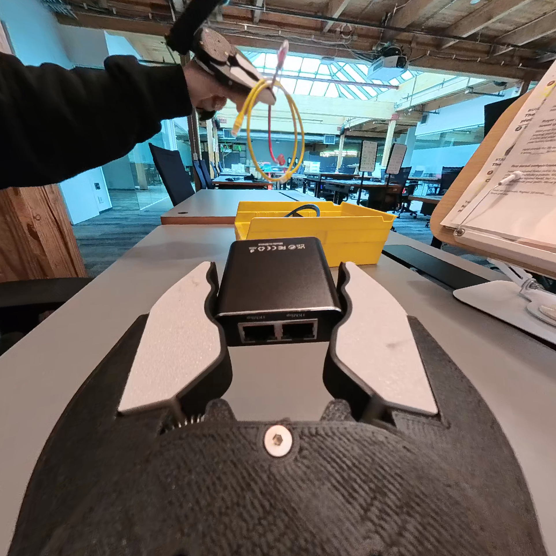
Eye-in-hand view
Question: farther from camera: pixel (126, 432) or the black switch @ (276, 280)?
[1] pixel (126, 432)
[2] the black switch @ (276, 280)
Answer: 2

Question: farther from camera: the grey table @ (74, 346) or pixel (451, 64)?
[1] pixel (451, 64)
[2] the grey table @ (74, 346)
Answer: 1

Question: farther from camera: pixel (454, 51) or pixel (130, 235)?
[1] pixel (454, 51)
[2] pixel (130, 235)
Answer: 1

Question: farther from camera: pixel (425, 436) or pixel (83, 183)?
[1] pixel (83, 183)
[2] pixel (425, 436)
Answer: 1

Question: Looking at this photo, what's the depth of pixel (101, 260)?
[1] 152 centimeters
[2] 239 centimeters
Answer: 2

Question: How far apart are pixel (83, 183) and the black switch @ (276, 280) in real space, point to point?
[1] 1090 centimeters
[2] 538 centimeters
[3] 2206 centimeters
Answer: 2

